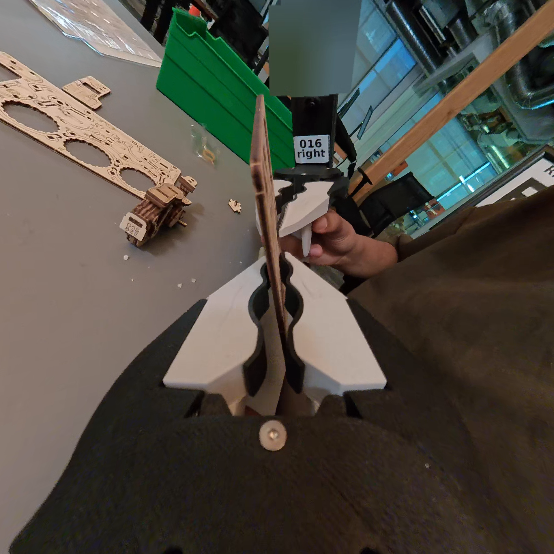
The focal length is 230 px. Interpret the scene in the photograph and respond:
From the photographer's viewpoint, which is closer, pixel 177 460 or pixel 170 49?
pixel 177 460

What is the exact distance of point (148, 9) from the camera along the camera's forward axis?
6.923 ft

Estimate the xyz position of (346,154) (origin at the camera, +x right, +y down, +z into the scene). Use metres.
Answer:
(0.474, -0.832, 1.582)

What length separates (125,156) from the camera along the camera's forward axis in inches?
9.41

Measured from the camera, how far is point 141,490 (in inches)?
1.67

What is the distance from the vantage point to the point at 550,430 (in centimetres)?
14.6

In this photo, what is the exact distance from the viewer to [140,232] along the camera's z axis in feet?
0.536

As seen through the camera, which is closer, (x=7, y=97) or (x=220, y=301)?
(x=220, y=301)

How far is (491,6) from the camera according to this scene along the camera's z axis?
254.5 cm

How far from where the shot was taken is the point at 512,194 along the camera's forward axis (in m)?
0.618

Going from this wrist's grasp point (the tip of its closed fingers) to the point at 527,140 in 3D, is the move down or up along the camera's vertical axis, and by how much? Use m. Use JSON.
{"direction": "up", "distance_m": 1.803}

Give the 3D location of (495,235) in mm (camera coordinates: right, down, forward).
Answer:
(243, -46, 259)

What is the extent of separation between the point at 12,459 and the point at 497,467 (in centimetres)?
26.3

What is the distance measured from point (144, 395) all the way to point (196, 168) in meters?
0.332

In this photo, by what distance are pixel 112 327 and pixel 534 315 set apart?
1.036 feet

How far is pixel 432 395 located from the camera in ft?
0.202

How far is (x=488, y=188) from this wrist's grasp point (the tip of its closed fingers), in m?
0.812

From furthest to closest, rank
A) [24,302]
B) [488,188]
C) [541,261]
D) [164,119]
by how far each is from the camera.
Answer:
[488,188] > [164,119] > [541,261] > [24,302]

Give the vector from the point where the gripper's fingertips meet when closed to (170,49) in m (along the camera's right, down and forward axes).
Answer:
(-0.158, -0.323, 0.192)

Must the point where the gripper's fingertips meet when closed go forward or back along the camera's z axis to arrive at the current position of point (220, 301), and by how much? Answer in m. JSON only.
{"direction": "back", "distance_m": 0.059}

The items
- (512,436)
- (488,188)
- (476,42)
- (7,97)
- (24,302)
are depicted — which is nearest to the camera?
(24,302)

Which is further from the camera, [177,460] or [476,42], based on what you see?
[476,42]

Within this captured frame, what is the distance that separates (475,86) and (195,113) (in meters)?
2.798

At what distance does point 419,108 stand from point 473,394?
21.256ft

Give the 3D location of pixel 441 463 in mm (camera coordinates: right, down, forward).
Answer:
(35, 40, 49)

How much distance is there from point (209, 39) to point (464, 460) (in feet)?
2.299

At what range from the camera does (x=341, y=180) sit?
0.227 metres
